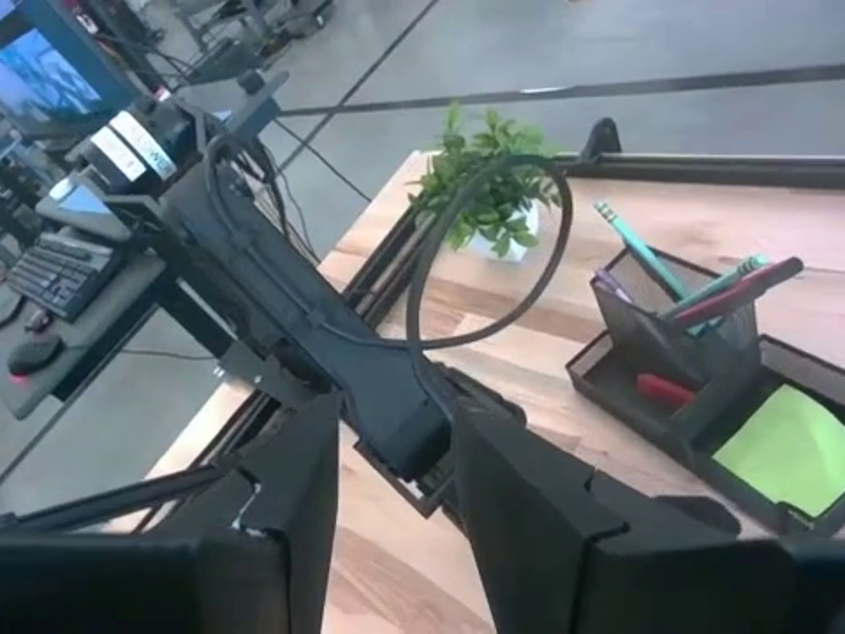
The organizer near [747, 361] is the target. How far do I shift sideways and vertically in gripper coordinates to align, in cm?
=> right by 29.3, down by 12.4
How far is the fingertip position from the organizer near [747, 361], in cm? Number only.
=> 43.3
